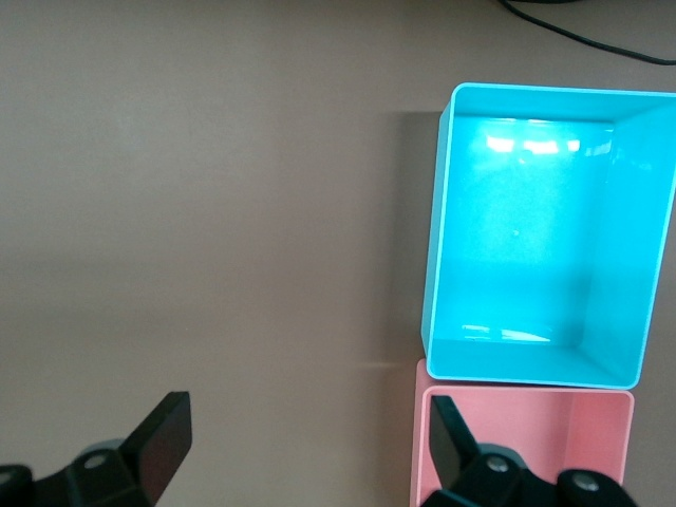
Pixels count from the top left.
**Question:** Measure the blue bin at column 435, row 243 to point column 455, row 386, straight line. Use m.
**Answer:** Point column 455, row 386 lies at a distance from the blue bin at column 435, row 243 of about 0.161 metres.

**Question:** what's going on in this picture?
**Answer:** a robot gripper's black fingers are over a plain surface with an empty bright blue bin and a pink bin next to each other on the right.

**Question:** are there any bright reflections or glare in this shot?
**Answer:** yes, there are a few bright white glare spots on the shiny plastic.

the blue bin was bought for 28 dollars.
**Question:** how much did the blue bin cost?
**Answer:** 28 dollars

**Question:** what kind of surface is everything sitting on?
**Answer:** a plain, smooth greyish-beige surface

**Question:** Point column 69, row 158 and point column 419, row 387: distance? Use m.
**Answer:** The direct distance between point column 69, row 158 and point column 419, row 387 works out to 0.542 metres.

